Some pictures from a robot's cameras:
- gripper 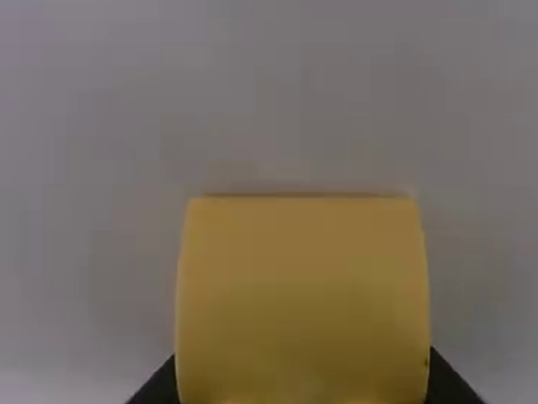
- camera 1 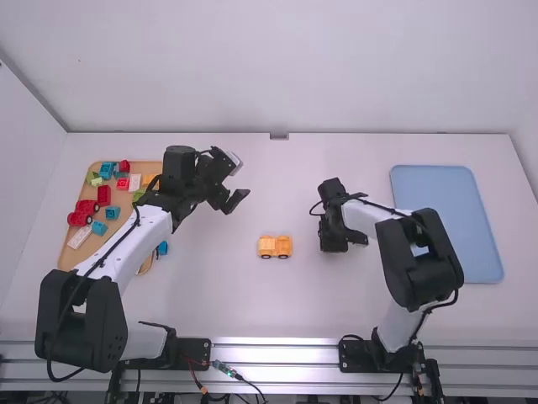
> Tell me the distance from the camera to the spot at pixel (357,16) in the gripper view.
Somewhere near 2.7 inches.
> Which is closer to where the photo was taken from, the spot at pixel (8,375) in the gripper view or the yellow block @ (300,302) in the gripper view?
The yellow block @ (300,302) in the gripper view is closest.
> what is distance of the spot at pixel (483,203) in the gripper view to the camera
Its depth is about 3.2 inches.
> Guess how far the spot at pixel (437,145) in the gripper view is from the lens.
Its depth is about 3.0 inches.
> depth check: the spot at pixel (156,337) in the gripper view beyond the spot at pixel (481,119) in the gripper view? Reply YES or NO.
YES.
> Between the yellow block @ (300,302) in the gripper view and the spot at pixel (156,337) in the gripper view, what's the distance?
Somewhere around 1.5 inches.
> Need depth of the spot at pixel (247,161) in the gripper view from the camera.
The spot at pixel (247,161) in the gripper view sits about 3.2 inches away.
